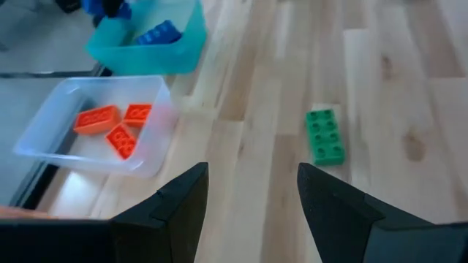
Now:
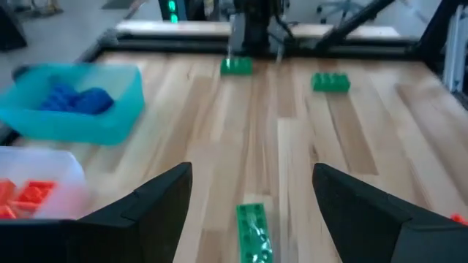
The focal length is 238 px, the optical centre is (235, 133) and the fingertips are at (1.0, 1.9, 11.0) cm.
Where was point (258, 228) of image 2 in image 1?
[329, 130]
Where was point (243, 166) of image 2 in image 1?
[310, 80]
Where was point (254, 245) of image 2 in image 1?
[326, 143]
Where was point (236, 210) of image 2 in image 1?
[306, 116]
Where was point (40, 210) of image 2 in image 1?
[144, 125]
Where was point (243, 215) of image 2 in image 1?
[314, 120]
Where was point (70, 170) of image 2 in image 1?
[160, 92]
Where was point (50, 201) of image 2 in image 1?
[148, 120]
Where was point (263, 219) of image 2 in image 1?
[333, 122]
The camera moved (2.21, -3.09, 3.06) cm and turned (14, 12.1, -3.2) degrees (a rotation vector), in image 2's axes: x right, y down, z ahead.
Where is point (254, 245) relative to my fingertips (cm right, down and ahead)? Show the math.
In image 1: (326, 143)
Lens distortion: small
With the camera's turn undone = (326, 143) rotated by (-14, -12.1, 3.2) degrees = (272, 205)
Parallax in y = 205 - 245 = -40 px
Pixels from centre = 205 - 133 = 72 px
Depth = (focal length * move down - pixels from centre * move ahead) / parallax = (238 * (-3.09) - 72 * 3.06) / (-40) = (-735.42 - 220.32) / (-40) = -955.74 / (-40) = 23.9 cm
Right of the camera ~ 1.9 cm
Down from the camera ~ 11.4 cm
From the fingertips = (right, down, depth) - fingertips = (1.9, 11.4, 23.9) - (1.0, 1.9, 11.0) = (0.9, 9.5, 12.9) cm
Between the fingers? no
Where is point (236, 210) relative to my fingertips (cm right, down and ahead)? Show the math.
In image 1: (306, 116)
Lens distortion: small
With the camera's turn undone = (306, 116) rotated by (-14, -12.1, 3.2) degrees = (253, 177)
Parallax in y = 177 - 210 = -33 px
Pixels from centre = 177 - 133 = 44 px
Depth = (focal length * move down - pixels from centre * move ahead) / parallax = (238 * (-3.09) - 44 * 3.06) / (-33) = (-735.42 - 134.64) / (-33) = -870.06 / (-33) = 26.4 cm
Right of the camera = (x - centre x) * depth / focal length = (236 - 235) * 26.4 / 238 = 0.1 cm
Down from the camera = (y - centre y) * depth / focal length = (210 - 133) * 26.4 / 238 = 8.5 cm
From the fingertips = (right, down, depth) - fingertips = (0.1, 8.5, 26.4) - (1.0, 1.9, 11.0) = (-0.9, 6.6, 15.4) cm
Between the fingers? no
